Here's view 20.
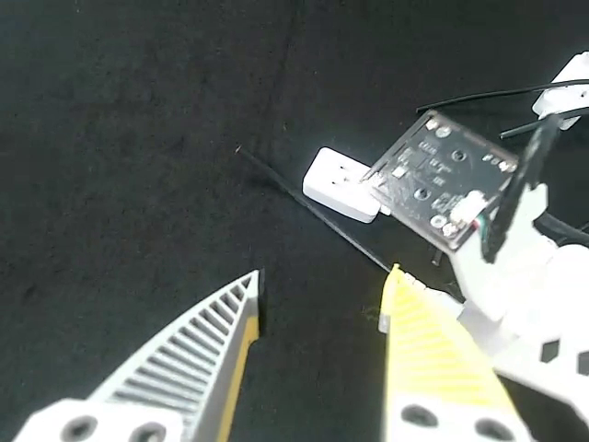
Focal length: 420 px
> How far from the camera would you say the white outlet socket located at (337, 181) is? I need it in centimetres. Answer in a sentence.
The camera is 25 centimeters from the white outlet socket located at (337, 181).
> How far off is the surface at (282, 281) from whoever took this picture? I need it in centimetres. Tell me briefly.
25 centimeters or so.
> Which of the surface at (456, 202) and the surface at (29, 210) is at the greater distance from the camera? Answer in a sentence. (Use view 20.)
The surface at (29, 210) is the more distant one.
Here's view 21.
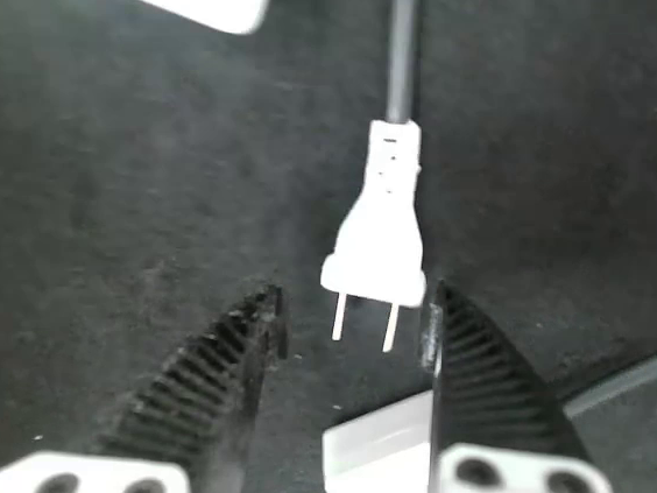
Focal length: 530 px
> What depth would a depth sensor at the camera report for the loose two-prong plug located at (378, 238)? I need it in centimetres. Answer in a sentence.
That's 12 centimeters.
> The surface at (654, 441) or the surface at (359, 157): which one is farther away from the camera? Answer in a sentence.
My answer is the surface at (654, 441).
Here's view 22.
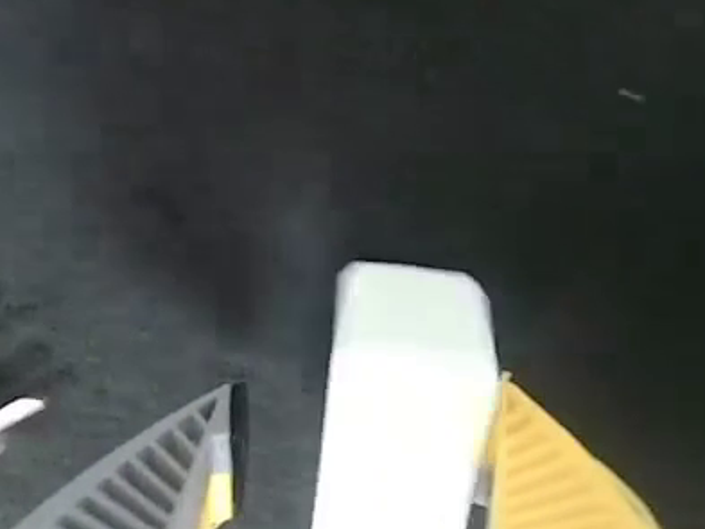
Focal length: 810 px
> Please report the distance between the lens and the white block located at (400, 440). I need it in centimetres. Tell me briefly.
11 centimeters or so.
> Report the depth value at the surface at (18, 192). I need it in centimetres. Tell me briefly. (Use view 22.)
About 12 centimeters from the camera.
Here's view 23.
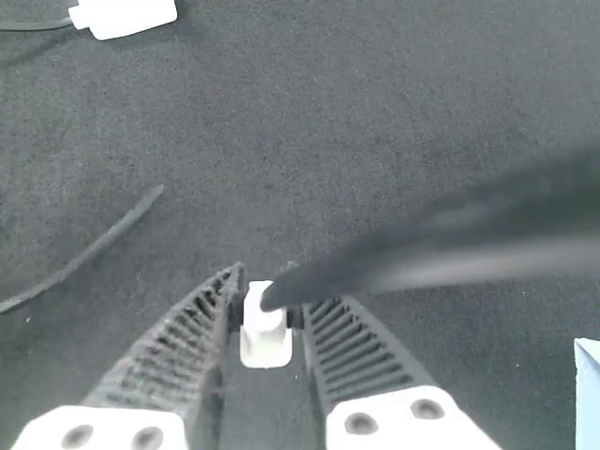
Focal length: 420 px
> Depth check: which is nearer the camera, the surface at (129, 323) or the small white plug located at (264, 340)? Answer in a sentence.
The small white plug located at (264, 340) is closest.
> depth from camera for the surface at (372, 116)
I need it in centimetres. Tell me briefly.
Looks like 25 centimeters.
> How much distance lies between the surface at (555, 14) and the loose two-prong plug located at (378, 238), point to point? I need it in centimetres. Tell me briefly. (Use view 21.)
Just about 6 centimeters.
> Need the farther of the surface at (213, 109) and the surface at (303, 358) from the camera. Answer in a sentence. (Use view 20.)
The farther one is the surface at (213, 109).
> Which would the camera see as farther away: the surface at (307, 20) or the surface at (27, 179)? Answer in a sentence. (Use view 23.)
The surface at (307, 20) sits farther back.
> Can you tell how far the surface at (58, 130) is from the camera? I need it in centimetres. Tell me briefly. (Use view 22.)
Estimated at 12 centimeters.
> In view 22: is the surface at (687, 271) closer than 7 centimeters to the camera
nope
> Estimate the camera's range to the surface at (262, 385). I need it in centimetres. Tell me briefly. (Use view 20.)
Approximately 23 centimeters.
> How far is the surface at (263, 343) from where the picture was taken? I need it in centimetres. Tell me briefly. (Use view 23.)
Close to 12 centimeters.
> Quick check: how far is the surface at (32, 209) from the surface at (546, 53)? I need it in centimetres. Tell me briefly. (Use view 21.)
Somewhere around 12 centimeters.
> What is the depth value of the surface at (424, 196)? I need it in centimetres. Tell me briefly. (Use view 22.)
Approximately 12 centimeters.
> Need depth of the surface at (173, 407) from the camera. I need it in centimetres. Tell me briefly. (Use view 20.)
Looks like 8 centimeters.
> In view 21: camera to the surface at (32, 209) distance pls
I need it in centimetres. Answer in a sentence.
Its depth is about 13 centimeters.
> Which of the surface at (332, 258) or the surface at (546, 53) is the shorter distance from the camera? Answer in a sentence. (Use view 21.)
The surface at (546, 53) sits closer.
